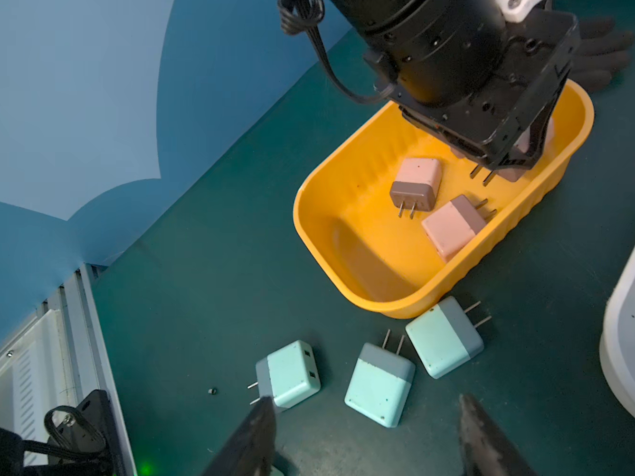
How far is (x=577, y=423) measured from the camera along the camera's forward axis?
7.54 inches

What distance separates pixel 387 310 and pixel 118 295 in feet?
1.31

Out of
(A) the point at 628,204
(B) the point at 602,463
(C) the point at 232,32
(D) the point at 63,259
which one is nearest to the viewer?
(B) the point at 602,463

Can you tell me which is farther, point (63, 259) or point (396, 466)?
point (63, 259)

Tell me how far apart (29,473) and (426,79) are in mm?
390

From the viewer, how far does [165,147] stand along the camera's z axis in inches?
19.17

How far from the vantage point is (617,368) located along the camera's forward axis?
15.1 centimetres

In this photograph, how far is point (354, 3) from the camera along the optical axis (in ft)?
0.43

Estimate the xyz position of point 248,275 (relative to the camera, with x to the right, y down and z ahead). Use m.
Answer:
(-0.077, 0.041, 0.384)

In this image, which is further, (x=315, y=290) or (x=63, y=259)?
(x=63, y=259)

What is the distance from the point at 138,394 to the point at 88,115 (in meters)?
0.31

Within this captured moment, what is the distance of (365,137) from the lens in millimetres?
319

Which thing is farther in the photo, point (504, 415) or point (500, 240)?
point (500, 240)

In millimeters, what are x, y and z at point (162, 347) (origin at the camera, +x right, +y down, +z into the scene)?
(-172, 116, 389)

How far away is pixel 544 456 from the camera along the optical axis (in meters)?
0.19

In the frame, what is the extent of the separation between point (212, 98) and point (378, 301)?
37.0 cm

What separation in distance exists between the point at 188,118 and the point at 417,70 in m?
0.41

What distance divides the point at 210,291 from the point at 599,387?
37.8 centimetres

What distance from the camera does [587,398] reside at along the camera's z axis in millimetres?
195

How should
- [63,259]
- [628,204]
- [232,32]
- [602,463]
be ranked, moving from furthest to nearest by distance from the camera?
[63,259]
[232,32]
[628,204]
[602,463]

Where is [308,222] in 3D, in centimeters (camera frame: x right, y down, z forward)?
(-0.6, -1.4, 31.7)

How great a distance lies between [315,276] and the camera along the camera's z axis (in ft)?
1.12

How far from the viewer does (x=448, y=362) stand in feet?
0.73
